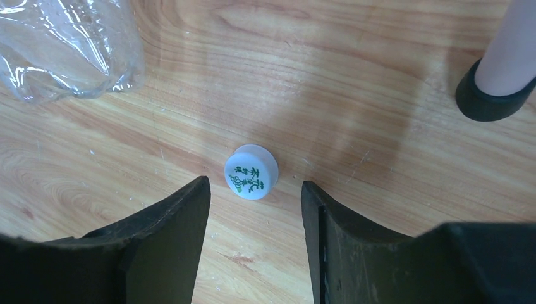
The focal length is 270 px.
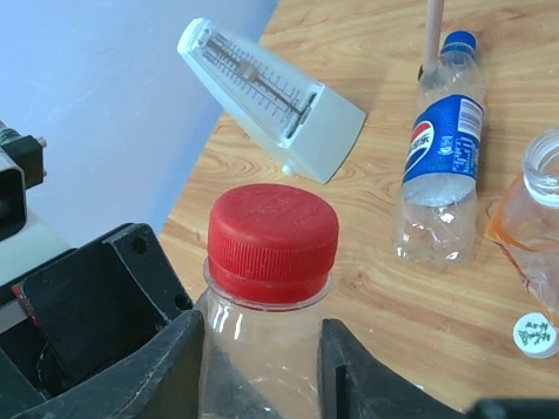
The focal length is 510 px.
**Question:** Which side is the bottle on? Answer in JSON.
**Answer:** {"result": "right"}

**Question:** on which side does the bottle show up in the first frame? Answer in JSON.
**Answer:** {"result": "left"}

